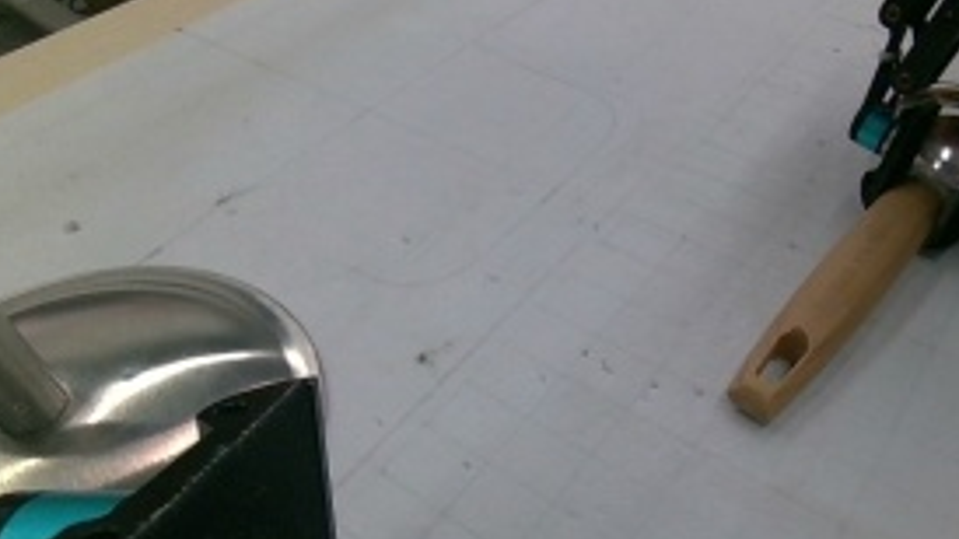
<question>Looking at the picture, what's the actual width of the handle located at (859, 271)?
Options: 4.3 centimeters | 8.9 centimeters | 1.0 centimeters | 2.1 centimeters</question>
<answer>2.1 centimeters</answer>
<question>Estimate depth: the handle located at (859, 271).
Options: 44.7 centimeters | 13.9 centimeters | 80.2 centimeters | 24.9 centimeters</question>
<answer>24.9 centimeters</answer>
